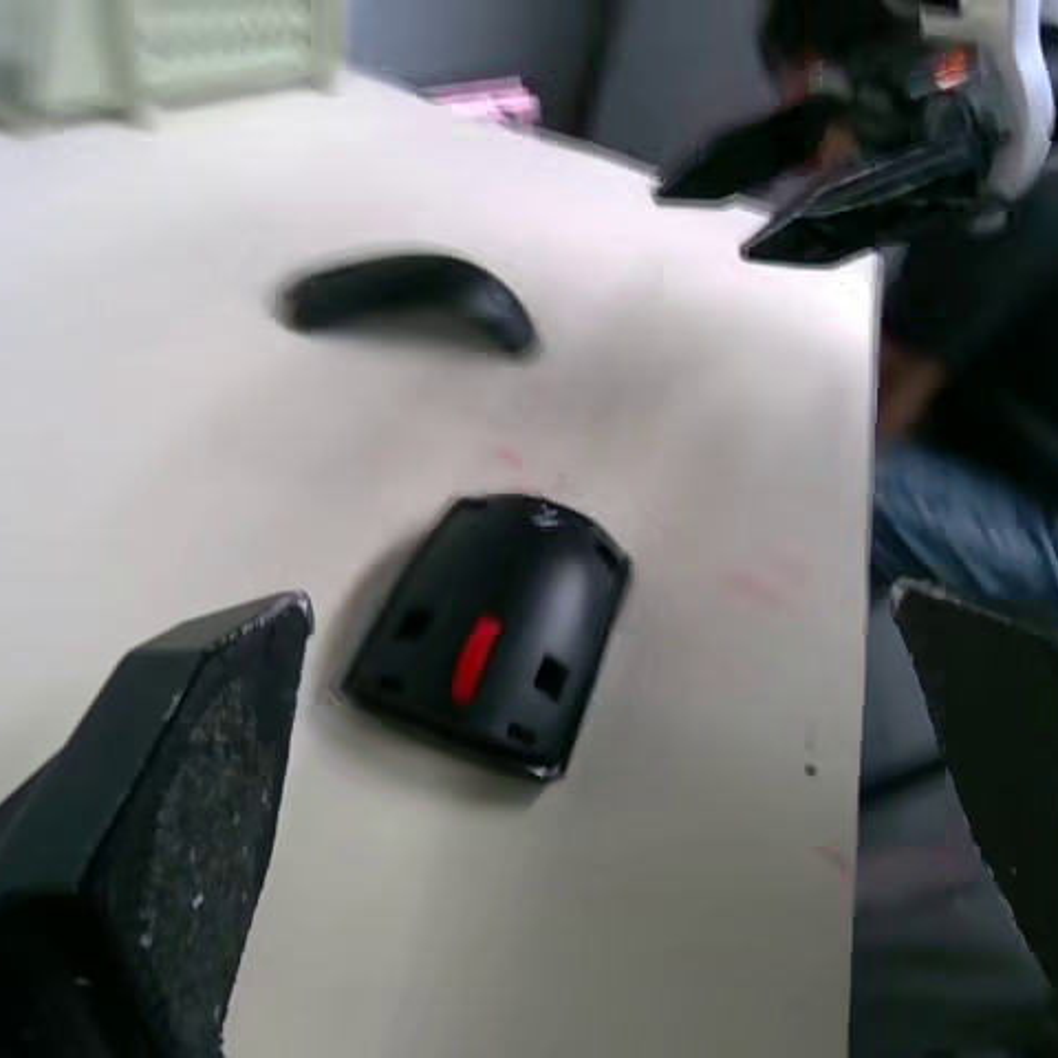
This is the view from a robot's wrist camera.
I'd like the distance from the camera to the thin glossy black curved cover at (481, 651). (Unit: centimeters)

19.8 centimeters

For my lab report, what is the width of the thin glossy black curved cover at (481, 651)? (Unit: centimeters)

5.4 centimeters

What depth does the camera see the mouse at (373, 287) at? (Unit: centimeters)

35.3 centimeters

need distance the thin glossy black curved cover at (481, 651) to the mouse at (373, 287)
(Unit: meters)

0.207 meters

